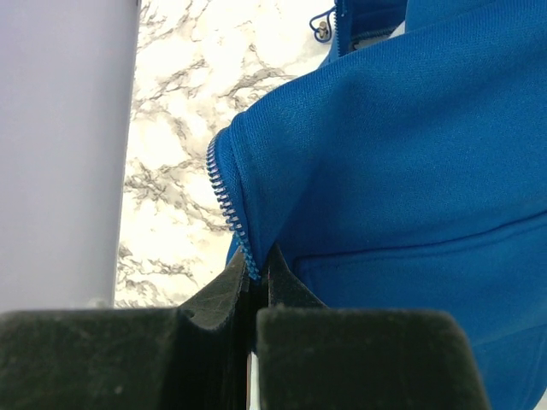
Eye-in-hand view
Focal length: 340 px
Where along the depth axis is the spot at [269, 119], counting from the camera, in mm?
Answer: 112 mm.
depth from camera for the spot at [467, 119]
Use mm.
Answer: 148 mm.
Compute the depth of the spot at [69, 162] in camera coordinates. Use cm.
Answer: 54.7 cm.
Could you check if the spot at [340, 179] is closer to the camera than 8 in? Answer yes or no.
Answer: Yes.
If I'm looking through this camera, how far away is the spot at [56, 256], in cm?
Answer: 54.5 cm.
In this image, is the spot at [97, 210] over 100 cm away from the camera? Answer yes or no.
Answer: No.
